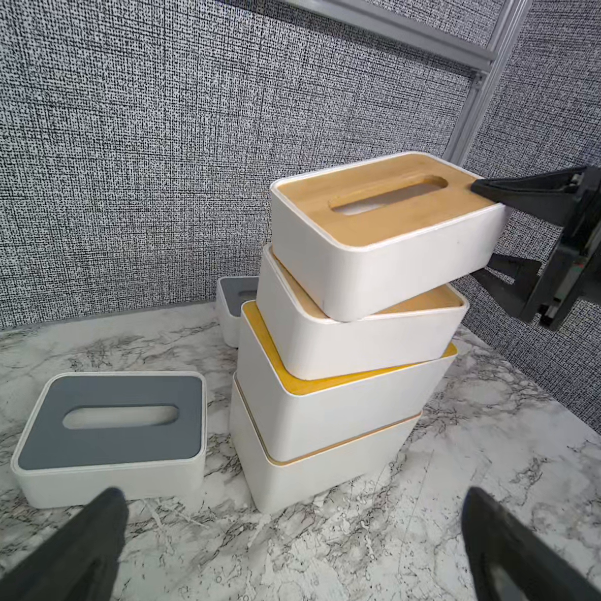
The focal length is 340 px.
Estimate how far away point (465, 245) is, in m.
0.262
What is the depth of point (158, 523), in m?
0.351
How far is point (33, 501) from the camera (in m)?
0.330
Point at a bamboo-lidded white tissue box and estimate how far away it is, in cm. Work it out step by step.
Position in the image: (382, 227)
Edge pixels: (277, 258), (506, 209)
Apparent size = sqrt((506 - 277)**2 + (258 - 209)**2) = 234 px
Actual size ~ 17.8 cm
Distance = focal length * actual size / apparent size = 340 * 17.8 / 234 = 25.9 cm
